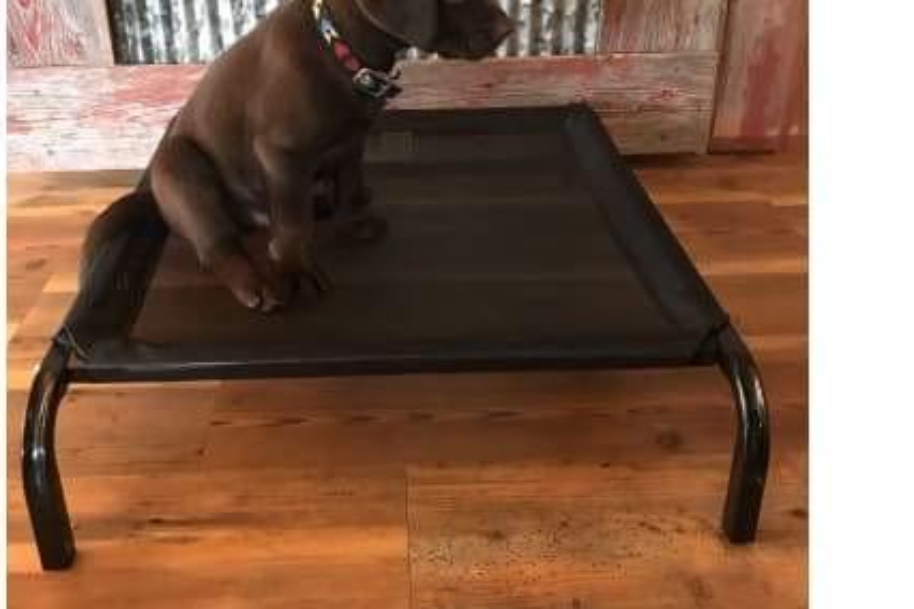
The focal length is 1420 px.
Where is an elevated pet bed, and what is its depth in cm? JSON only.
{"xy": [423, 292], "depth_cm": 134.1}
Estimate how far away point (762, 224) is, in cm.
169.9
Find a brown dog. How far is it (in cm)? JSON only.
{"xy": [310, 104], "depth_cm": 130.7}
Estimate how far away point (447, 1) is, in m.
1.31
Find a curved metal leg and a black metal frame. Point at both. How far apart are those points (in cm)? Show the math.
Curved metal leg: pixel (48, 464), depth: about 119.9 cm
Black metal frame: pixel (183, 365), depth: about 122.3 cm
Difference in the image plane: about 13.7 cm
Depth difference = 122.3 - 119.9 = 2.4 cm
Distance = sqrt(difference in the image plane^2 + depth difference^2) = sqrt(13.7^2 + 2.4^2) = 13.9 cm
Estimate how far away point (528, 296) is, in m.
1.33
